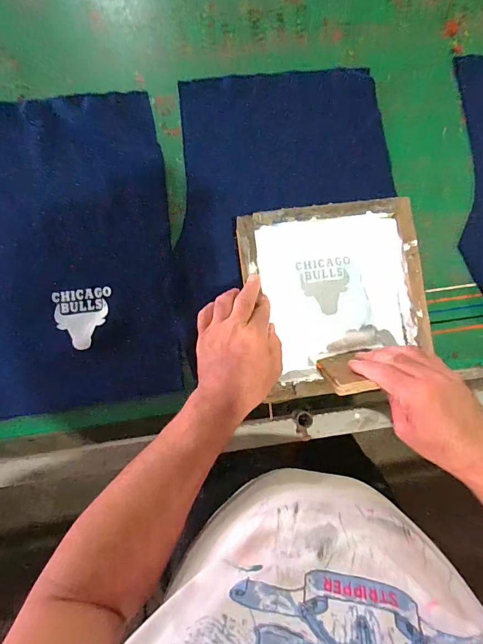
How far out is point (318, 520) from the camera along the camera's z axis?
337mm

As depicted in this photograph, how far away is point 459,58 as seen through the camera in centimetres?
61.3

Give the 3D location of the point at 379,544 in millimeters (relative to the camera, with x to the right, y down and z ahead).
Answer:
(120, 193, 316)

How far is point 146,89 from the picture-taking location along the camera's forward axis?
57.9 cm

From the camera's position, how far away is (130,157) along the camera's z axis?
55.3 centimetres

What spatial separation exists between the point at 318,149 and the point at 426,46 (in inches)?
10.59

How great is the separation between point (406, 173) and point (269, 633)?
0.591 meters

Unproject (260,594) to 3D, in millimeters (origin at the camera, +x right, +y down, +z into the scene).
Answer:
(14, 203, 271)

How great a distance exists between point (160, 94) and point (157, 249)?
252mm

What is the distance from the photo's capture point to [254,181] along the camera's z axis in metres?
0.566

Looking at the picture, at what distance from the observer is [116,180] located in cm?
55.1

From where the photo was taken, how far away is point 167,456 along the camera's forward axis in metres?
0.380

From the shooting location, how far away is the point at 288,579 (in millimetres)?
283

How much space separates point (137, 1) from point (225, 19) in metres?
0.146

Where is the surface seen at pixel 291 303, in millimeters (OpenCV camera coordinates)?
(73, -26, 535)

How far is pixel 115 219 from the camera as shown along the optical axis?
0.545 meters

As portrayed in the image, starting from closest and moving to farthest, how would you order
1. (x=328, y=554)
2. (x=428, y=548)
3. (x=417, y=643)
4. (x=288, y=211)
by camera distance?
(x=417, y=643)
(x=328, y=554)
(x=428, y=548)
(x=288, y=211)

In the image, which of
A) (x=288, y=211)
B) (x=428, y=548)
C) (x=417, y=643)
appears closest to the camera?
(x=417, y=643)

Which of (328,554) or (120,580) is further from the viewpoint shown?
(120,580)

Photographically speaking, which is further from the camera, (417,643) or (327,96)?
(327,96)

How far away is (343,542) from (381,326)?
1.012ft

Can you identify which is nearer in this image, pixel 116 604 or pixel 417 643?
pixel 417 643

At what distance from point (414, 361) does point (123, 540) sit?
34.5cm
